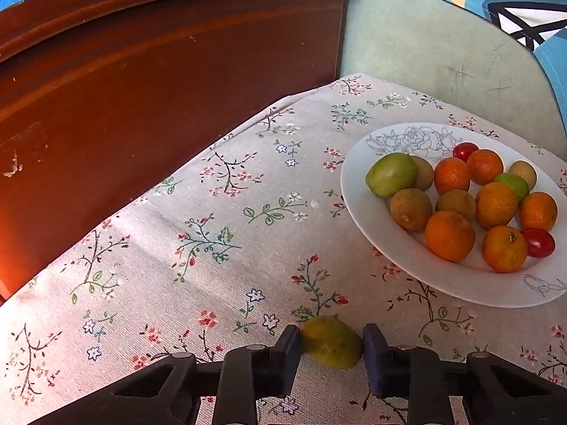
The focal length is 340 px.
Q: Cropping in from just one edge, from which edge, top or bottom, would the yellow-green fruit located at 332,344 survive longer than the green fruit located at 393,173?
A: Top.
Q: If both were the same real size, which would look smaller in the photo: the green fruit located at 393,173 or the yellow-green fruit located at 332,344?
A: The green fruit.
Q: If the two objects were slid sideways until they lined up along the camera's line of sight, which would be blocked from view, the yellow-green fruit located at 332,344 or the green fruit located at 393,173?
A: The green fruit.
